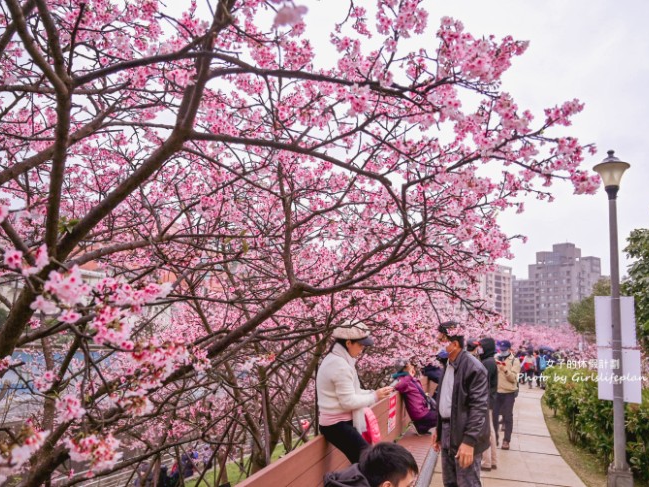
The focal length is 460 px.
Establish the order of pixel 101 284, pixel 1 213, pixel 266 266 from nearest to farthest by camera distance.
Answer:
pixel 1 213 < pixel 101 284 < pixel 266 266

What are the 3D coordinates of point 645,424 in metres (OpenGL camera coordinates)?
(4.38, -2.47, -6.21)

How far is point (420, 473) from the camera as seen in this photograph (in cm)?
597

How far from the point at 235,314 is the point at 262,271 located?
460cm

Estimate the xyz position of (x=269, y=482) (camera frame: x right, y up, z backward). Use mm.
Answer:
(-316, -1380, -2697)

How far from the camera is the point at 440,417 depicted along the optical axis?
4.39 metres

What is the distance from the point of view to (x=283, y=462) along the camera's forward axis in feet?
9.71

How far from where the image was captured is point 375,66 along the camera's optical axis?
285 cm

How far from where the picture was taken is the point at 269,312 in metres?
3.34

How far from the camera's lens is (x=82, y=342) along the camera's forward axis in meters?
2.32

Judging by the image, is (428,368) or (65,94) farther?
(428,368)

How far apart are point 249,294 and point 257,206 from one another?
4.21 feet

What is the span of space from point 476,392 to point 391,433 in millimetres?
3915

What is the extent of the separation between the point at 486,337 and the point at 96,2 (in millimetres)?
5676

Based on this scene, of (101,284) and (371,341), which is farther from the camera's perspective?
(371,341)

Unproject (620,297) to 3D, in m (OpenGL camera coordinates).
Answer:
(3.92, -0.71, -6.04)

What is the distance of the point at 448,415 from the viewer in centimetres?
421

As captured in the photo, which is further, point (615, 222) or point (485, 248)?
point (615, 222)

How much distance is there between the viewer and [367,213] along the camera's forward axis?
533 centimetres

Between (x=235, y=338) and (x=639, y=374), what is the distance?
532cm

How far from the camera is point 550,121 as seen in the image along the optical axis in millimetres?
2863

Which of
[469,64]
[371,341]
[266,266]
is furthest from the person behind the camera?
[266,266]

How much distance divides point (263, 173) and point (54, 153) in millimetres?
2995
